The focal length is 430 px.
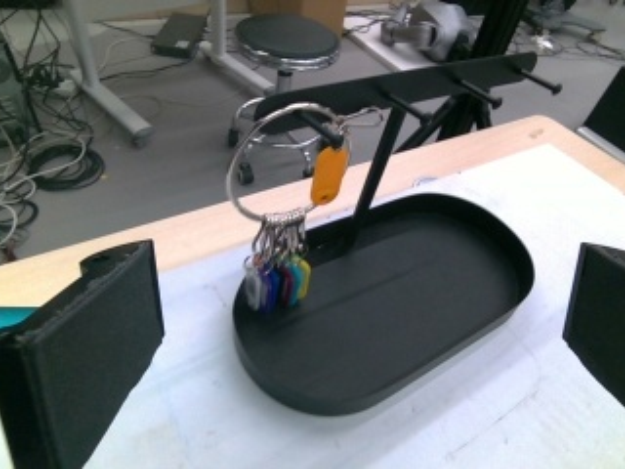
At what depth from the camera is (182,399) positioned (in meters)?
0.302

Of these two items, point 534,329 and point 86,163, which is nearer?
point 534,329

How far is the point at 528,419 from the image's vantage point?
0.322 meters

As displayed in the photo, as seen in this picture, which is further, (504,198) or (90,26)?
(90,26)

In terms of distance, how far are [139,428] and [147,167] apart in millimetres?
1282

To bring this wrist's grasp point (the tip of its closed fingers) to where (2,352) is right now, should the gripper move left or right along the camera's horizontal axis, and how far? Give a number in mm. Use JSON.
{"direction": "left", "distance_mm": 50}

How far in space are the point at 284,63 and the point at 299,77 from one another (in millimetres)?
833

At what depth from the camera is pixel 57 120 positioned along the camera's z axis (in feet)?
5.049

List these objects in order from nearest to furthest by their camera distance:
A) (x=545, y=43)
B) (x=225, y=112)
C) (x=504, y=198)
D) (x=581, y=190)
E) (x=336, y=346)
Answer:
1. (x=336, y=346)
2. (x=504, y=198)
3. (x=581, y=190)
4. (x=225, y=112)
5. (x=545, y=43)

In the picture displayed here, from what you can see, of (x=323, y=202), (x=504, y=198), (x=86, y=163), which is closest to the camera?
(x=323, y=202)

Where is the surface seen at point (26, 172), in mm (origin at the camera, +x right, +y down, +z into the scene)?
(-894, -192, 1333)

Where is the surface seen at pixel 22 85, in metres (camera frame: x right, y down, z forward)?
(-0.904, -0.466, 1.329)

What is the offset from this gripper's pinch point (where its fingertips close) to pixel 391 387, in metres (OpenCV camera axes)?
(0.045, 0.102, 0.188)

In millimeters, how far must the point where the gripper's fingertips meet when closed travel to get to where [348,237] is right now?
304

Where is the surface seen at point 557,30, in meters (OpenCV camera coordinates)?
(1.729, -1.440, 2.933)

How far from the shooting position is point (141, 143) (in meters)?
1.506

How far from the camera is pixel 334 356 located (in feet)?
1.107

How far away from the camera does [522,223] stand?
0.485 metres

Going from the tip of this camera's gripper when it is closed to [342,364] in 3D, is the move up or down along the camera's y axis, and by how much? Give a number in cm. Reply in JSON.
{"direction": "down", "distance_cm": 9.5}

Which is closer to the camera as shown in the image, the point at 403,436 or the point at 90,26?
the point at 403,436

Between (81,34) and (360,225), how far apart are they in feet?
4.957

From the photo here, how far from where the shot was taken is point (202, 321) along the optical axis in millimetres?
347

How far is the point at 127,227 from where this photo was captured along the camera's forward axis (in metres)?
1.243

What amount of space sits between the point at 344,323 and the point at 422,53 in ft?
7.315

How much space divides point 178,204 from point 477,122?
3.394ft

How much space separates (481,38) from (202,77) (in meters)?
1.182

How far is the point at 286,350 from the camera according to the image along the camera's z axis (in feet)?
1.098
